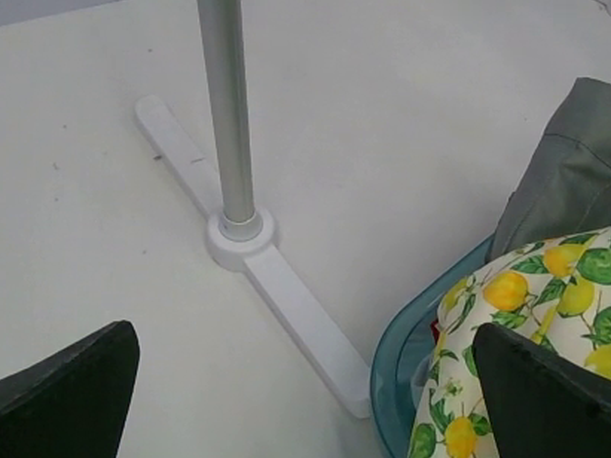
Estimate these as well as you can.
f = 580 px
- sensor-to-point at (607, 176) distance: 32.5 centimetres.
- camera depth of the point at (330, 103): 59.6 centimetres.
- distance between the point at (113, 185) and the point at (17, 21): 28.3 centimetres.
